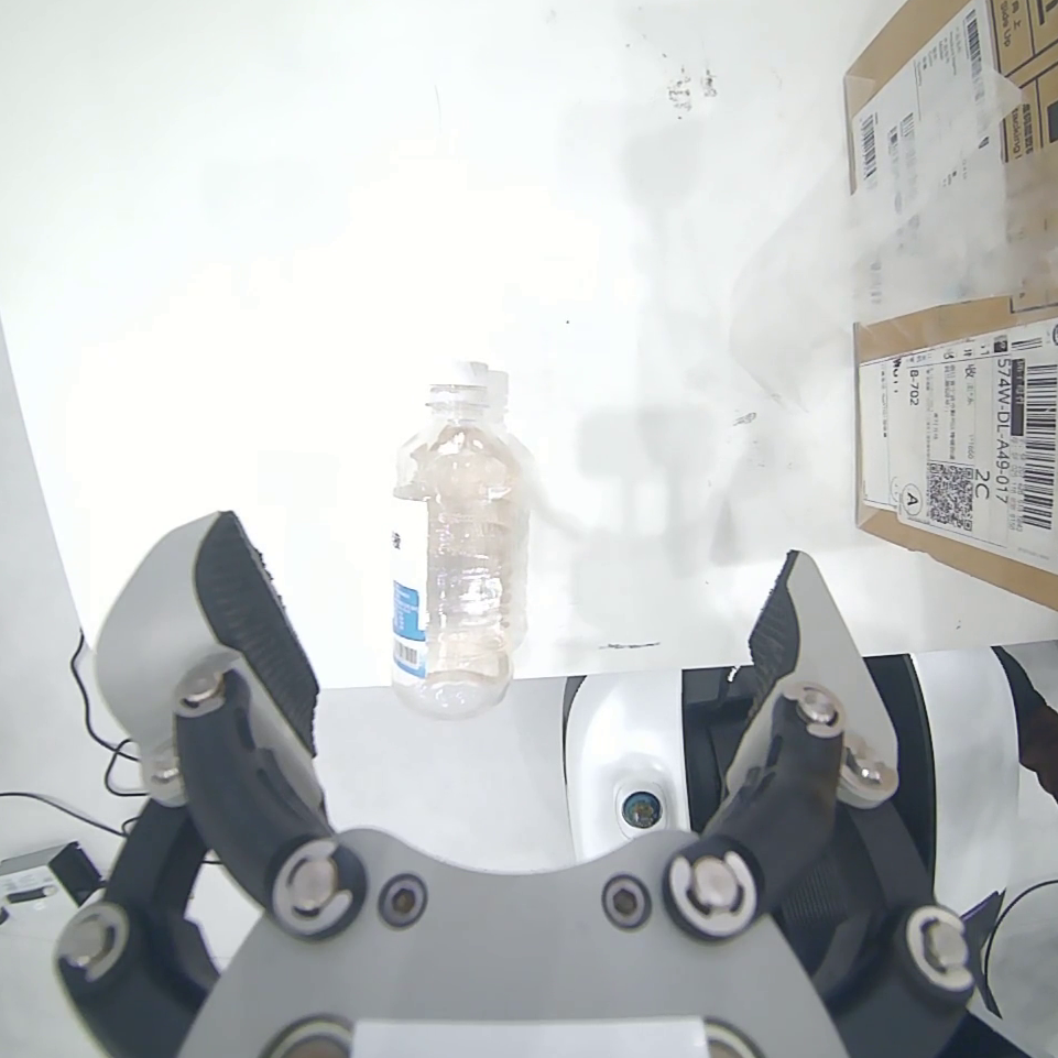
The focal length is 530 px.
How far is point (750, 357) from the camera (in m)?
0.28
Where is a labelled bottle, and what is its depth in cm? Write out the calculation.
Pixel: (458, 494)
Edge pixels: (459, 363), (459, 717)
Size in the image = 717 − 363 = 354 px
Physical size ≈ 18.8 cm
Depth = focal length × physical size / size in the image = 530 × 18.8 / 354 = 28.1 cm
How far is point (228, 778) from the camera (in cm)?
7.1
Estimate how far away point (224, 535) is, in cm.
10.6
